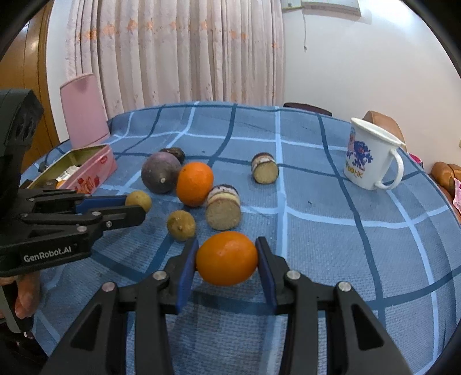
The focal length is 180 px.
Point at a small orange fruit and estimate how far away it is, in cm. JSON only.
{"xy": [227, 258], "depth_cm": 9.6}
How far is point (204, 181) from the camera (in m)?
0.174
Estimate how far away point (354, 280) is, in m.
0.114
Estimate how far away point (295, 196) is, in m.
0.202
